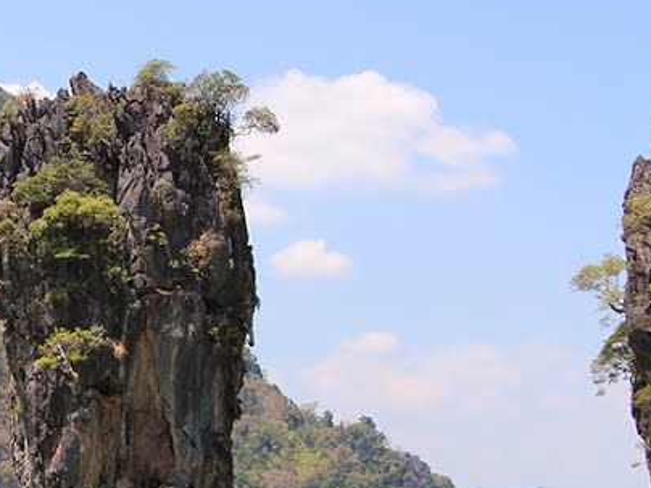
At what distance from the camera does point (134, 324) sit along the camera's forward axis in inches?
2170

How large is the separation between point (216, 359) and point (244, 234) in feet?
14.0

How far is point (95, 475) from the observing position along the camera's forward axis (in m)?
54.8

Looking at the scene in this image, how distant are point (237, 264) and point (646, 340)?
14883mm

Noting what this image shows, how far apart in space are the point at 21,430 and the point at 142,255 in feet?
27.1

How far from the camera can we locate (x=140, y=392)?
55.5 m

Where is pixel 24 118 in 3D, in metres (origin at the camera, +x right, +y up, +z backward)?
(-9.69, 4.11, -58.03)

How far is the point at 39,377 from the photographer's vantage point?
55912 mm

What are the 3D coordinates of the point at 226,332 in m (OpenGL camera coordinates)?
(-3.12, -2.80, -57.26)

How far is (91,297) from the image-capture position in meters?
55.4

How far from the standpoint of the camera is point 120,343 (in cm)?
5485

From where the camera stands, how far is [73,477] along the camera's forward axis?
5481 cm

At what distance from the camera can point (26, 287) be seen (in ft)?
185

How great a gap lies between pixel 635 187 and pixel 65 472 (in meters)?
18.8

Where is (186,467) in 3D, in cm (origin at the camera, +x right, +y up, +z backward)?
(-424, -688, -5528)

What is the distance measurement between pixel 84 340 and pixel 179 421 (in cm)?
407

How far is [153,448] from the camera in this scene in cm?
5565
